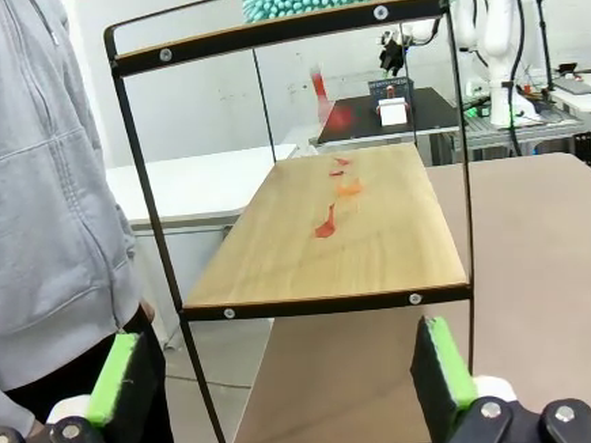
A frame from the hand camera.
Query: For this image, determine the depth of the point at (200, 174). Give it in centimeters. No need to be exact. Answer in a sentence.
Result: The image puts the point at (200, 174) at a depth of 137 centimetres.
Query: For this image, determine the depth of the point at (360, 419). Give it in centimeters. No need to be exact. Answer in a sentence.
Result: The image puts the point at (360, 419) at a depth of 42 centimetres.
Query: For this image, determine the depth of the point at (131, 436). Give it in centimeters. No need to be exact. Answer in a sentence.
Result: The image puts the point at (131, 436) at a depth of 11 centimetres.
